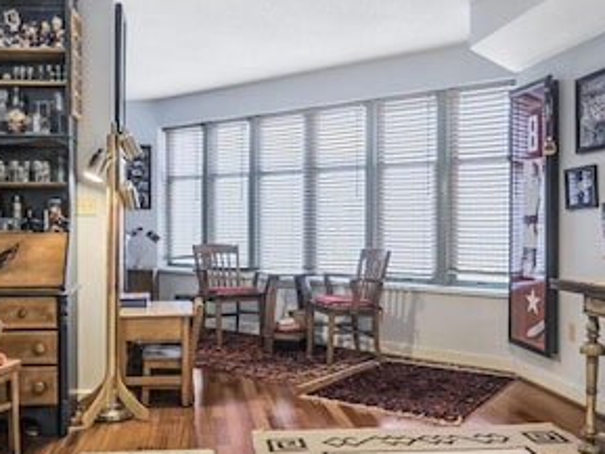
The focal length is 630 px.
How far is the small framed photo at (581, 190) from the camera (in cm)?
412.1
